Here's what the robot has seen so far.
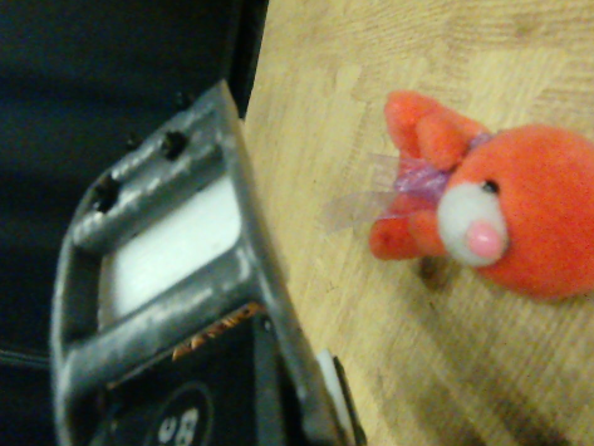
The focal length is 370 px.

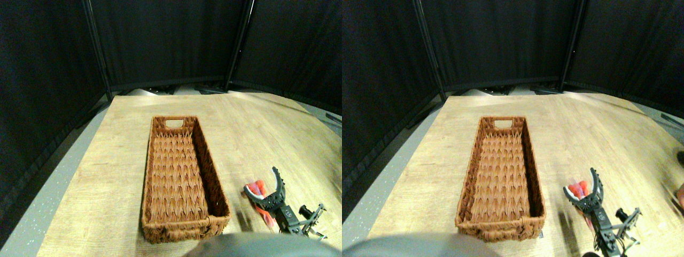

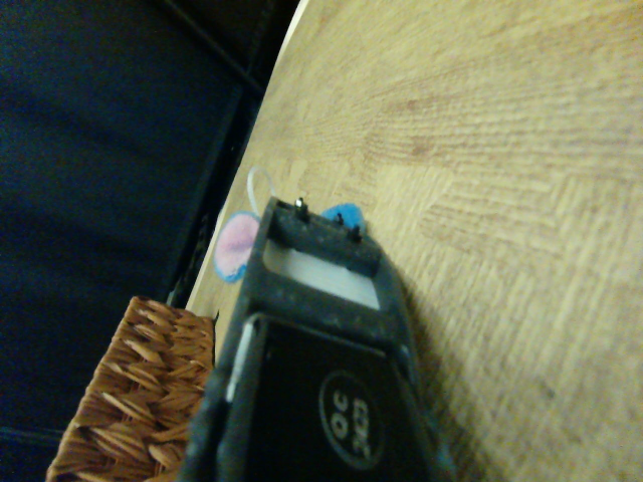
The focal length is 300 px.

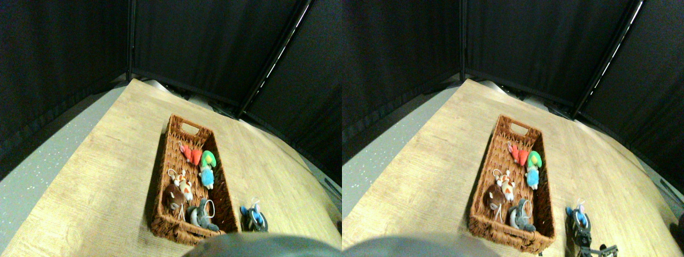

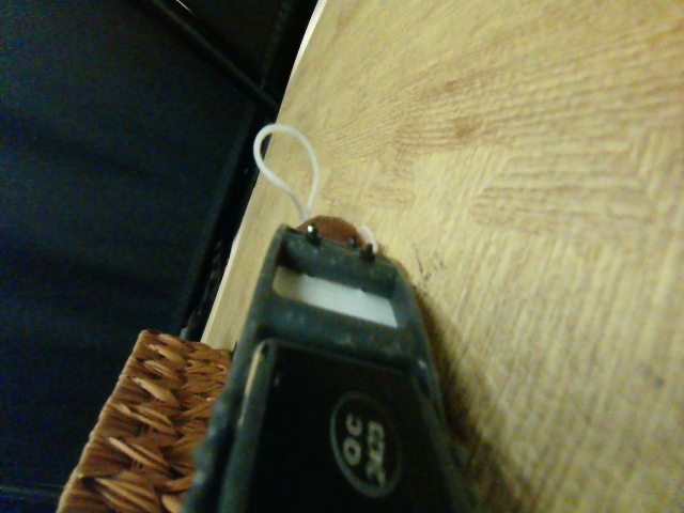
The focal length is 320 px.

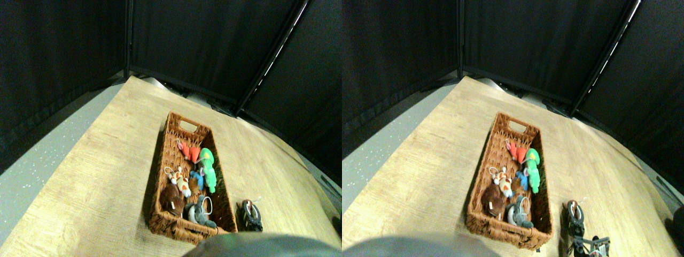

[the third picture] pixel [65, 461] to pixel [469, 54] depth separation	48 millimeters
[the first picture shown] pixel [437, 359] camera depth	139 millimeters
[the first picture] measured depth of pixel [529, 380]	110 millimeters
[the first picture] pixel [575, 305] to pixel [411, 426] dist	74 millimeters
